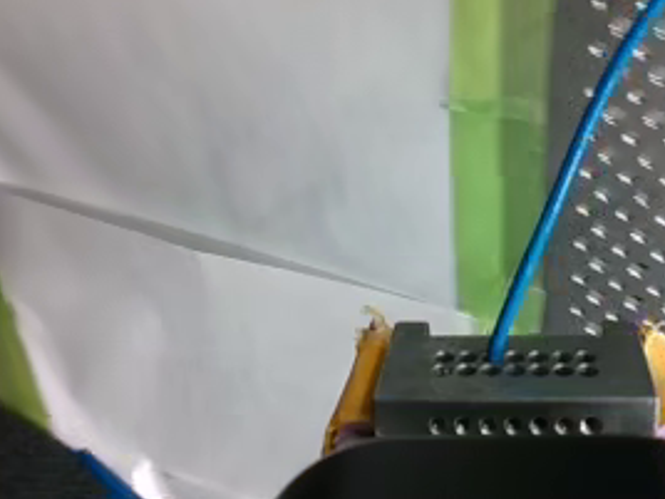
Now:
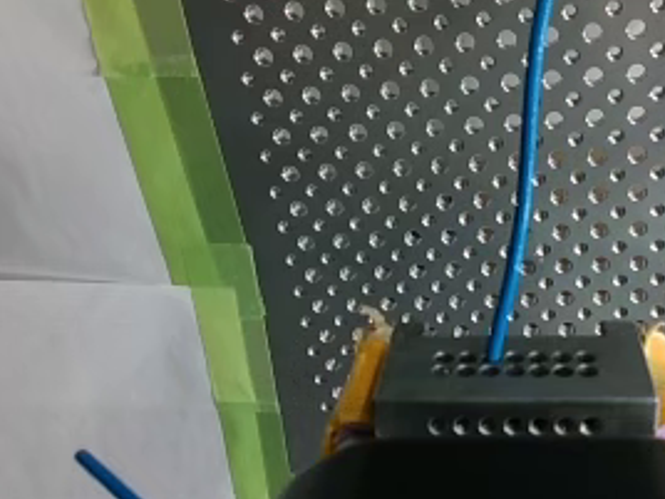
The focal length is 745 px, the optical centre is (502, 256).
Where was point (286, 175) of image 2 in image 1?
[602, 231]
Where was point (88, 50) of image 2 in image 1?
[439, 82]
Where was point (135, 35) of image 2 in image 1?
[489, 76]
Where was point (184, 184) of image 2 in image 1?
[497, 222]
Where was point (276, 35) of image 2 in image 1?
[633, 97]
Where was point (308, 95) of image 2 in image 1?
[649, 160]
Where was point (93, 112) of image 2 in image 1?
[428, 140]
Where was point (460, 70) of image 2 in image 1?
out of view
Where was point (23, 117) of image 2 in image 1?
[360, 133]
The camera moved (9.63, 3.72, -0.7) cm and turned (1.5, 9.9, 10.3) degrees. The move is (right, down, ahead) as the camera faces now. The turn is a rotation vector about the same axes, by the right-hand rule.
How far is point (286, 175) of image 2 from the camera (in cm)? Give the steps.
Match in image 1: (602, 231)
Lens distortion: small
With the camera's turn undone = (602, 231) rotated by (-1.5, -9.9, -10.3) degrees = (469, 245)
Shift in x = 469 − 286 = 183 px
Pixels from centre = 469 − 502 = -33 px
Depth = (focal length × move right − pixels from centre × move ahead) ÷ shift = (745 × 9.63 − (-33) × (-0.7)) ÷ 183 = (7174.35 − 23.1) ÷ 183 = 7151.25 ÷ 183 = 39.1 cm
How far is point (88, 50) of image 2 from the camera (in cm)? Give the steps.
Match in image 1: (439, 82)
Lens distortion: small
With the camera's turn undone = (439, 82) rotated by (-1.5, -9.9, -10.3) degrees = (278, 123)
Shift in x = 278 − 88 = 190 px
Pixels from centre = 278 − 502 = -224 px
Depth = (focal length × move right − pixels from centre × move ahead) ÷ shift = (745 × 9.63 − (-224) × (-0.7)) ÷ 190 = (7174.35 − 156.8) ÷ 190 = 7017.55 ÷ 190 = 36.9 cm
